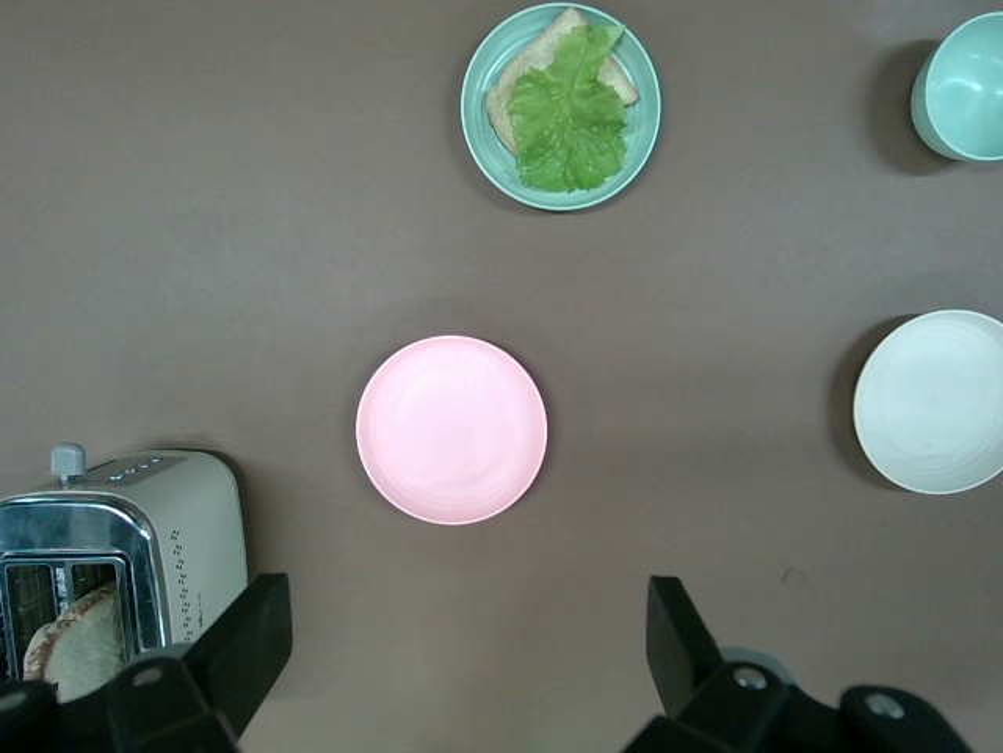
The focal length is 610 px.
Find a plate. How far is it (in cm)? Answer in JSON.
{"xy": [450, 424], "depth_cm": 65.2}
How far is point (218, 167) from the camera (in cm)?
62.3
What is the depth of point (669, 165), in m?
0.633
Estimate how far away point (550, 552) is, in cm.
67.7
